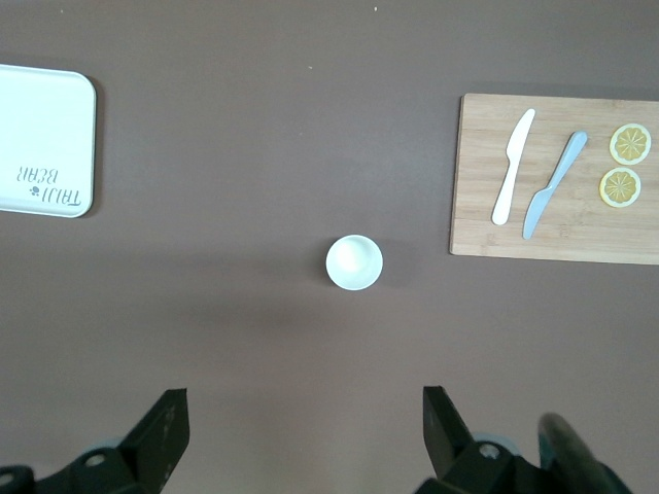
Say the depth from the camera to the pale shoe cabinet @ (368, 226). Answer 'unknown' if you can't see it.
unknown

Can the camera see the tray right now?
yes

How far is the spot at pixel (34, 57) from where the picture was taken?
60.6 centimeters

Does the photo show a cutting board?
yes

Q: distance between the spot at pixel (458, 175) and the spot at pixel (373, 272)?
19.5 centimeters

